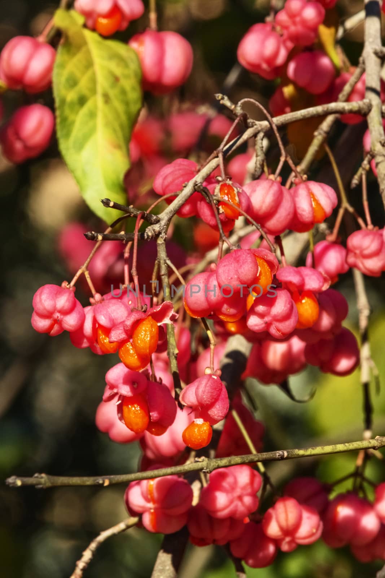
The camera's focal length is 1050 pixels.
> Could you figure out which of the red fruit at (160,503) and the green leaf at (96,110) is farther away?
the green leaf
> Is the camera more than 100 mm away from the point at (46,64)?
yes
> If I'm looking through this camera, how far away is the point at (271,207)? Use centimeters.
approximately 18.9 cm
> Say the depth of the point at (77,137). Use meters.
approximately 0.234 m
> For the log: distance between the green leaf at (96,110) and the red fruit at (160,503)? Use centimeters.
approximately 9.1 cm
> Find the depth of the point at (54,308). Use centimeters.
approximately 18.6 cm
